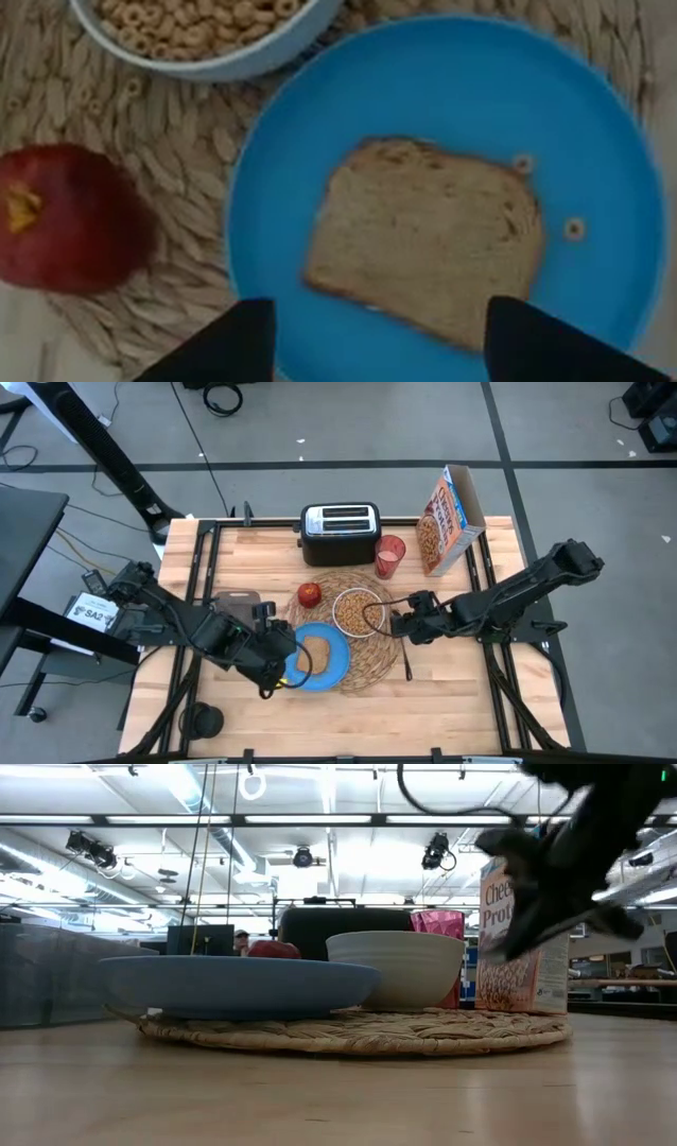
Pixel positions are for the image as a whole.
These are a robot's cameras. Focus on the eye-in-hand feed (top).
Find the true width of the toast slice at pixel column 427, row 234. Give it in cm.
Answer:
10.7
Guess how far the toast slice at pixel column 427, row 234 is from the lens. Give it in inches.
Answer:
12.8
